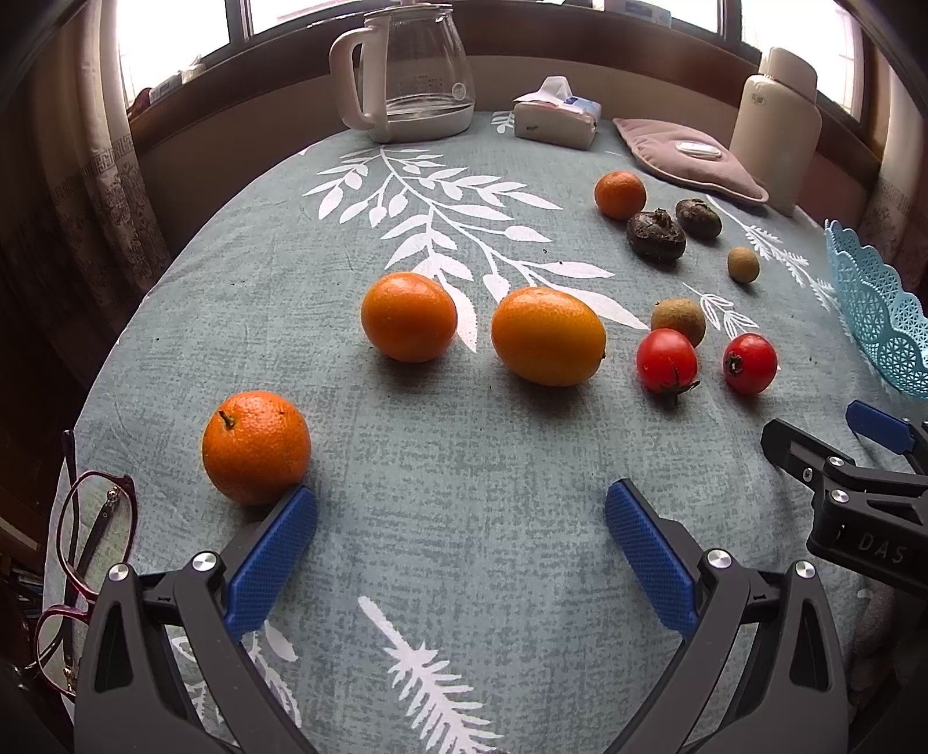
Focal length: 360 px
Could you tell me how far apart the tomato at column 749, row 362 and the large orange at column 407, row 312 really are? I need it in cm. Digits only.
15.0
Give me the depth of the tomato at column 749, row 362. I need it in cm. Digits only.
12.2
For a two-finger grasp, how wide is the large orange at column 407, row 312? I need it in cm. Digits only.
3.8
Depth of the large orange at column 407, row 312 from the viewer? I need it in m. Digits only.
0.128
